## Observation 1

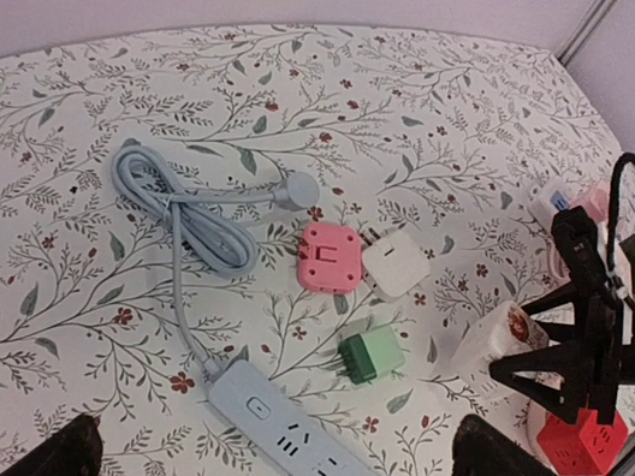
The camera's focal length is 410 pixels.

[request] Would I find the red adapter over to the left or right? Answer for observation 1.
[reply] right
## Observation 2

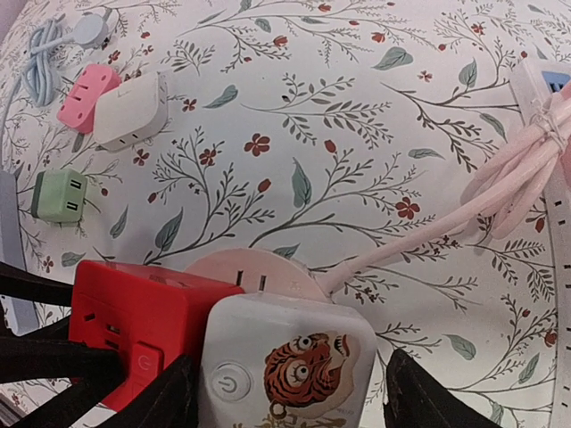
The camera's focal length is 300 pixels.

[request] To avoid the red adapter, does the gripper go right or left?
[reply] right
